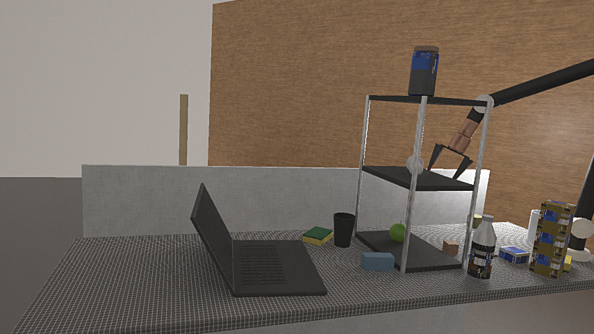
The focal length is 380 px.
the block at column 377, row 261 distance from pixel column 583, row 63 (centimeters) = 94
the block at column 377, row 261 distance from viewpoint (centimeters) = 110
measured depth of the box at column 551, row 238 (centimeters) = 114
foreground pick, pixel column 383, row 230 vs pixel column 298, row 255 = pixel column 298, row 255
